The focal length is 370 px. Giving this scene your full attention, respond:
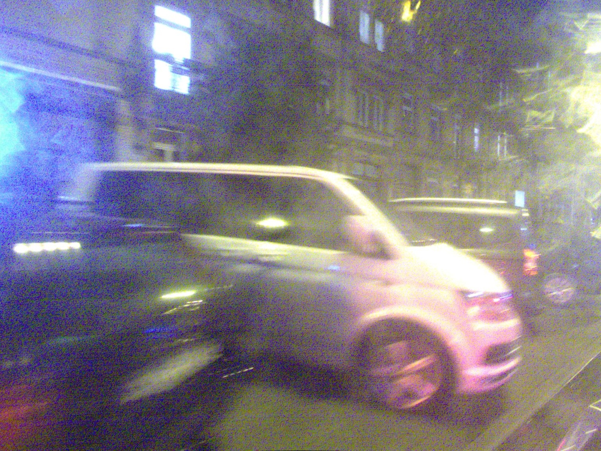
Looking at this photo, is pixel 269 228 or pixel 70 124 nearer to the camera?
pixel 269 228

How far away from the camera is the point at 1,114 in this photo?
28.4 feet

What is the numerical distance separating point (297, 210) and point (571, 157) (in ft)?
147

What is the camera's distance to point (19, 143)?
29.2 ft

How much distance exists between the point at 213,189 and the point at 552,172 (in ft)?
120

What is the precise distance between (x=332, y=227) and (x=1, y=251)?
2.19 m

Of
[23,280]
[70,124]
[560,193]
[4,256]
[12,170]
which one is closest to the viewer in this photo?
[4,256]

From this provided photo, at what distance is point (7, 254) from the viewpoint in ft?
4.23

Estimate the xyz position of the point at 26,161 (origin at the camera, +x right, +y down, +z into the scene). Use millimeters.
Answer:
(-6545, -1485, 8941)

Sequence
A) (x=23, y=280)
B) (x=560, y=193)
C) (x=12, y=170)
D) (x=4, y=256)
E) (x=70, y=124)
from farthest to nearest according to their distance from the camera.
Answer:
(x=560, y=193), (x=70, y=124), (x=12, y=170), (x=23, y=280), (x=4, y=256)

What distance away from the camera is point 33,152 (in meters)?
9.08

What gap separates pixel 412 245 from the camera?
2919 mm

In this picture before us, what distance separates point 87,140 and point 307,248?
939cm

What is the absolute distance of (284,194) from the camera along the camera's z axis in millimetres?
3488

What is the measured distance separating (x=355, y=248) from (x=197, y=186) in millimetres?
1656

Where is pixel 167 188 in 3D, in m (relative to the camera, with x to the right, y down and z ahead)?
(-1.32, -0.35, 3.70)

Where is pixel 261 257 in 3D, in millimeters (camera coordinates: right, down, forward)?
(-339, 269, 3278)

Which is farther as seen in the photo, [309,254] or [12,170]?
[12,170]

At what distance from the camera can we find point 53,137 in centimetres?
954

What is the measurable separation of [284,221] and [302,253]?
0.56 meters

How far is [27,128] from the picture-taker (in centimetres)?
898

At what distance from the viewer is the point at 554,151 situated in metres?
33.8

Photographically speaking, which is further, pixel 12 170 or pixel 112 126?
pixel 112 126
